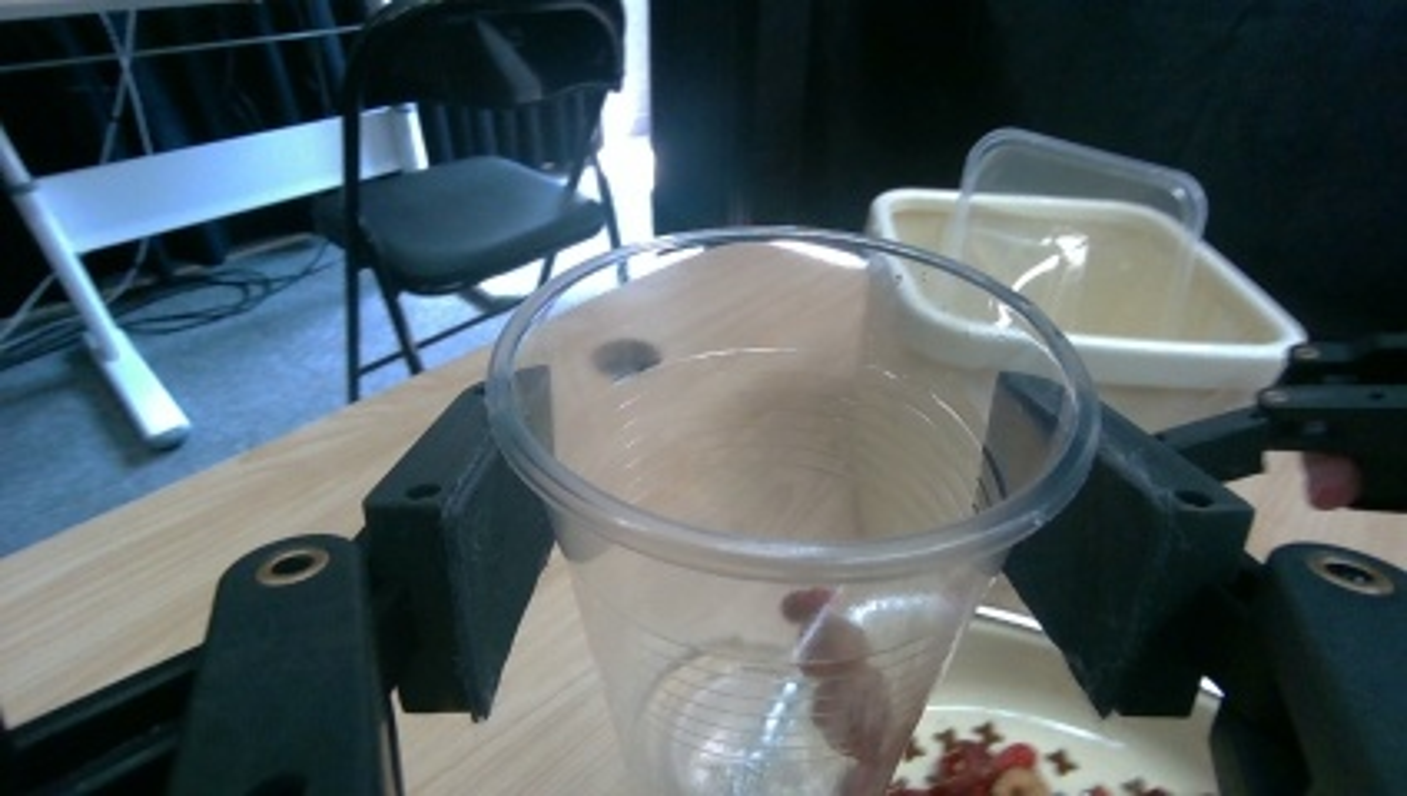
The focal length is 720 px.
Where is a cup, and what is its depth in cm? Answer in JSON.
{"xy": [794, 472], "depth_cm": 13.9}
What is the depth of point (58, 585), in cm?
34.6
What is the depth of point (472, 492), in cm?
7.5
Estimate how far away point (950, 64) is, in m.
1.338
